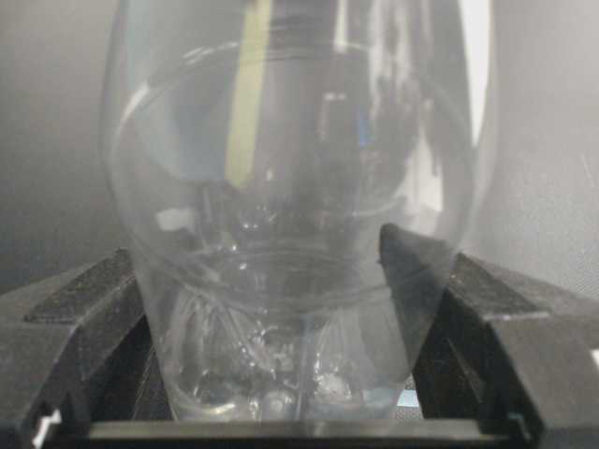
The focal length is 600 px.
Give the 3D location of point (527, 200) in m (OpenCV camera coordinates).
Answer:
(0.074, -0.006, 0.184)

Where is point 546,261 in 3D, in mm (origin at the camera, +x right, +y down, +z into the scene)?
(79, 13, 182)

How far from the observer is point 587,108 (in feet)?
0.608

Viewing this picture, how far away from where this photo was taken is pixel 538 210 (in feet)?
0.604

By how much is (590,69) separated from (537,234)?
0.180ft

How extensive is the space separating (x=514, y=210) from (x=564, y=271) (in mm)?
24

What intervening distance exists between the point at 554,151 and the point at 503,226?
0.029 m

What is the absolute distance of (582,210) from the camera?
184 mm

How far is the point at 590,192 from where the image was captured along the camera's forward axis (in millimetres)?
185

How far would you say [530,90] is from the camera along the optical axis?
186mm

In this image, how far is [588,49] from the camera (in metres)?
0.185

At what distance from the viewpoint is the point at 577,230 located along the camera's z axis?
0.602 ft

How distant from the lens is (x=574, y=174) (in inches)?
7.27
